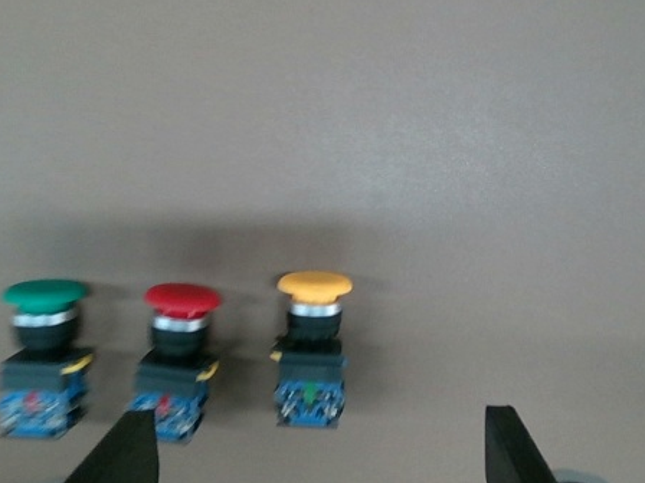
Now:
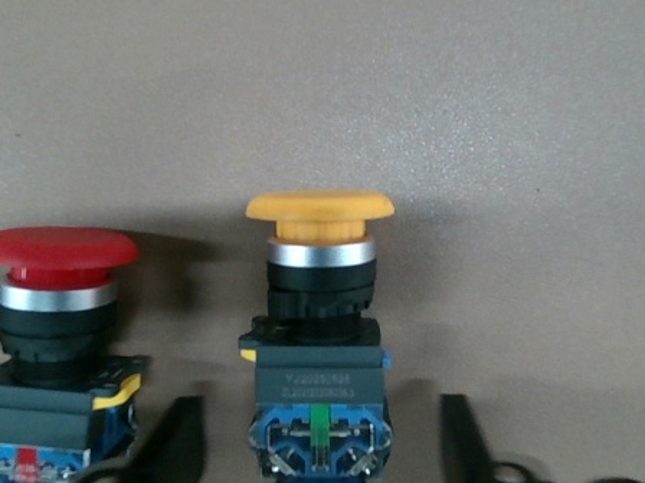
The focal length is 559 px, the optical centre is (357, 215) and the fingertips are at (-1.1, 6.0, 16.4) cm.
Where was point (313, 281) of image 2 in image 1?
[310, 322]
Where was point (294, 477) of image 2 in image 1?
[294, 418]
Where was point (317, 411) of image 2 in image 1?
[308, 386]
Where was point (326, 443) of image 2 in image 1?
[311, 402]
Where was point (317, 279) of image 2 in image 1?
[312, 322]
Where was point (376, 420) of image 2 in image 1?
[337, 391]
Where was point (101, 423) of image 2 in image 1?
[199, 387]
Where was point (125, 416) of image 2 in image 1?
[207, 383]
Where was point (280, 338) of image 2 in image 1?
[291, 349]
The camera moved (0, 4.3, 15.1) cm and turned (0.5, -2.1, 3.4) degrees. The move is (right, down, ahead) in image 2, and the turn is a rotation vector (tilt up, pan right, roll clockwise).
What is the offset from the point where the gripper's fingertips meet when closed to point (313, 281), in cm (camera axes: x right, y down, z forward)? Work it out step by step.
Same point in image 1: (310, 322)
Lens distortion: small
Corrected for the turn = (310, 322) rotated by (-0.5, 2.1, -3.4) degrees = (337, 329)
Parallax in y = 329 - 281 = 48 px
Pixels from centre = 329 - 215 = 114 px
Depth = (focal length × move down - pixels from centre × move ahead) / parallax = (559 × 4.3 - 114 × 15.1) / 48 = (2403.7 - 1721.4) / 48 = 682.3 / 48 = 14.2 cm
Right of the camera = (x - centre x) × depth / focal length = (313 - 357) × 14.2 / 559 = -1.1 cm
Down from the camera = (y - centre y) × depth / focal length = (281 - 215) × 14.2 / 559 = 1.7 cm
From the fingertips = (right, down, depth) - fingertips = (-1.1, 1.7, 14.2) - (-1.1, 6.0, 16.4) = (0.0, -4.3, -2.2) cm
Would closing now pinch that exact spot? no
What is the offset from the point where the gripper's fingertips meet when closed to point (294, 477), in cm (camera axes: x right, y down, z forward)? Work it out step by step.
Same point in image 1: (294, 418)
Lens distortion: small
Corrected for the turn = (294, 418) rotated by (-0.5, 2.1, -3.4) degrees = (327, 426)
Parallax in y = 426 - 477 = -51 px
Pixels from centre = 426 - 215 = 211 px
Depth = (focal length × move down - pixels from centre × move ahead) / parallax = (559 × 4.3 - 211 × 15.1) / (-51) = (2403.7 - 3186.1) / (-51) = -782.4 / (-51) = 15.3 cm
Right of the camera = (x - centre x) × depth / focal length = (294 - 357) × 15.3 / 559 = -1.7 cm
Down from the camera = (y - centre y) × depth / focal length = (477 - 215) × 15.3 / 559 = 7.2 cm
From the fingertips = (right, down, depth) - fingertips = (-1.7, 7.2, 15.3) - (-1.1, 6.0, 16.4) = (-0.6, 1.2, -1.1) cm
Would closing now pinch that exact spot? maybe
